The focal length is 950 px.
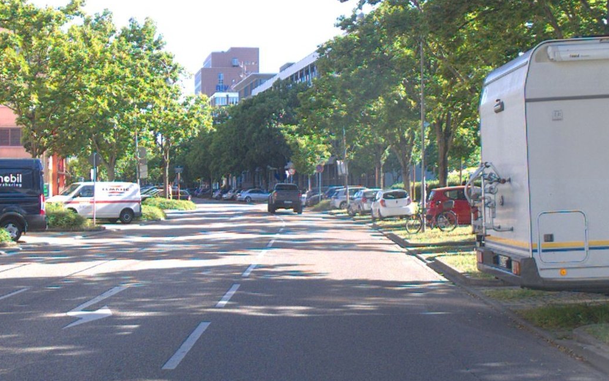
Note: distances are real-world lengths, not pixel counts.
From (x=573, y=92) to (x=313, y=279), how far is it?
7.30 m

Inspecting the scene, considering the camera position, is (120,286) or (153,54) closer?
(120,286)

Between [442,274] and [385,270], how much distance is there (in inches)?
52.9

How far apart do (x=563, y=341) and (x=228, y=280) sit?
7339 mm

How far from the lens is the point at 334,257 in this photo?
22094 millimetres

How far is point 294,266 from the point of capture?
19417 mm

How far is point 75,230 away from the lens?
3681 centimetres

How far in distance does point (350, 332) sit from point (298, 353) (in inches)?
61.6

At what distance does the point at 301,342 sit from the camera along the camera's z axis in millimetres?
9646

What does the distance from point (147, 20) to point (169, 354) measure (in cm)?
4478

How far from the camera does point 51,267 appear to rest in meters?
20.1

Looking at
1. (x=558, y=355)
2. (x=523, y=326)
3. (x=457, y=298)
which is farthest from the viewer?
(x=457, y=298)

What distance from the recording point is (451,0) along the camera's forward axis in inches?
609

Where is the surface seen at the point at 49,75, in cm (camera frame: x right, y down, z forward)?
(-1115, -477, 4099)

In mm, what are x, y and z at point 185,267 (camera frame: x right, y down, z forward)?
(-2417, 1492, 19171)

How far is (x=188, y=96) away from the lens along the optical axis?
7344 cm

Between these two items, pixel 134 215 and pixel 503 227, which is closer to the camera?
pixel 503 227

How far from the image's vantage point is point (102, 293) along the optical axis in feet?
48.0

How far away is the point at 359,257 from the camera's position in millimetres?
22148

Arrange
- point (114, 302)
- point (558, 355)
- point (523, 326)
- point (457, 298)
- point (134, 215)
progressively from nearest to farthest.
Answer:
point (558, 355) < point (523, 326) < point (114, 302) < point (457, 298) < point (134, 215)

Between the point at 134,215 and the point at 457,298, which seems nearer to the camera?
the point at 457,298

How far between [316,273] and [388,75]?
24.1 metres

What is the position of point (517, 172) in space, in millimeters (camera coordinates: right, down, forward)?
(2386, -189, 10930)
